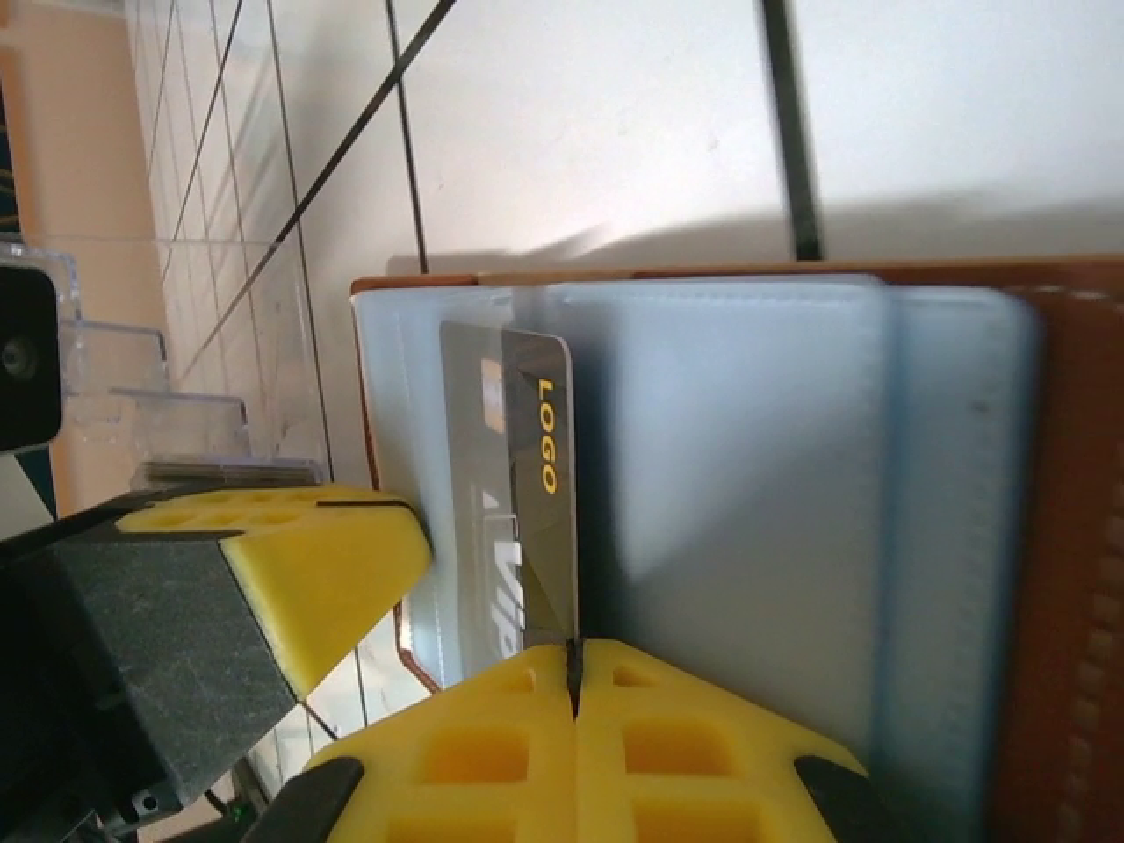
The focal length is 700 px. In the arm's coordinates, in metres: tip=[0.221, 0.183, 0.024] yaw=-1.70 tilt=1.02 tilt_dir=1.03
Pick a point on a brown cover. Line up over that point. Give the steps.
Brown cover: at (1075, 529)
Going straight down, the gripper lands at: (669, 653)
Offset right in the image ≈ 0.052 m
Offset up in the image ≈ 0.030 m
Image right, in the arm's axes = (cos(yaw), sin(yaw)) = (cos(-1.70), sin(-1.70)) = (-0.129, -0.992)
Image up, in the arm's axes = (-sin(yaw), cos(yaw)) = (0.992, -0.129)
Move = offset right × image right + offset up × image up = 0.052 × (-0.129, -0.992) + 0.030 × (0.992, -0.129) = (0.023, -0.055) m
Goal = tip + move = (0.221, 0.183) + (0.023, -0.055) = (0.244, 0.128) m
Distance to move = √(0.023² + (-0.055)²) = 0.060 m
Lined up before the move (within 0.02 m)? 0.060 ≥ 0.02, so no
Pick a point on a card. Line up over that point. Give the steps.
Card: at (541, 510)
Going straight down, the gripper lands at: (669, 653)
Offset right in the image ≈ -0.005 m
Offset up in the image ≈ 0.024 m
Image right, in the arm's axes = (cos(yaw), sin(yaw)) = (cos(-1.70), sin(-1.70)) = (-0.129, -0.992)
Image up, in the arm's axes = (-sin(yaw), cos(yaw)) = (0.992, -0.129)
Move = offset right × image right + offset up × image up = -0.005 × (-0.129, -0.992) + 0.024 × (0.992, -0.129) = (0.024, 0.002) m
Goal = tip + move = (0.221, 0.183) + (0.024, 0.002) = (0.245, 0.185) m
Distance to move = √(0.024² + 0.002²) = 0.024 m
Lined up before the move (within 0.02 m)? 0.024 ≥ 0.02, so no
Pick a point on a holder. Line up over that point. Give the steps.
Holder: at (106, 376)
Going straight down, the gripper lands at: (669, 653)
Offset right in the image ≈ -0.189 m
Offset up in the image ≈ 0.039 m
Image right, in the arm's axes = (cos(yaw), sin(yaw)) = (cos(-1.70), sin(-1.70)) = (-0.129, -0.992)
Image up, in the arm's axes = (-sin(yaw), cos(yaw)) = (0.992, -0.129)
Move = offset right × image right + offset up × image up = -0.189 × (-0.129, -0.992) + 0.039 × (0.992, -0.129) = (0.063, 0.182) m
Goal = tip + move = (0.221, 0.183) + (0.063, 0.182) = (0.284, 0.365) m
Distance to move = √(0.063² + 0.182²) = 0.193 m
Lined up before the move (within 0.02 m)? 0.193 ≥ 0.02, so no
